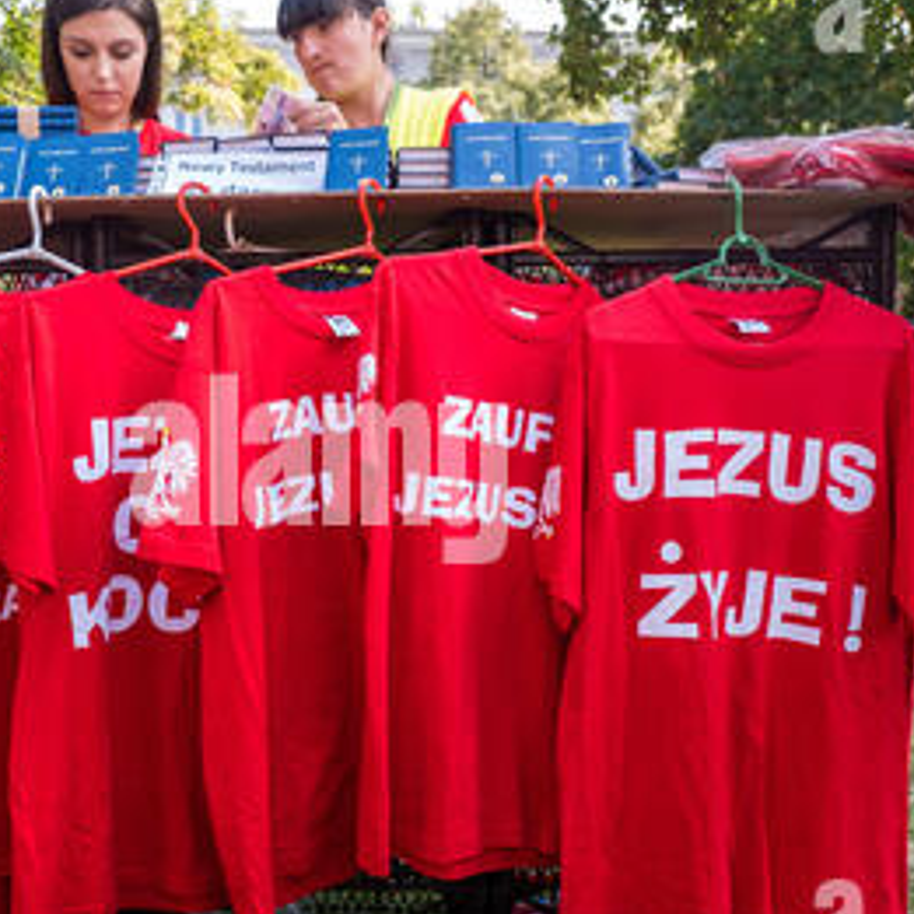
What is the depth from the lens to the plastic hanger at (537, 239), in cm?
215.0
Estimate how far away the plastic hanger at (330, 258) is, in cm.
216.8
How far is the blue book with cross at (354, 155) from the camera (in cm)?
227.8
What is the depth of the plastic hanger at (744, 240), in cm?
239.8
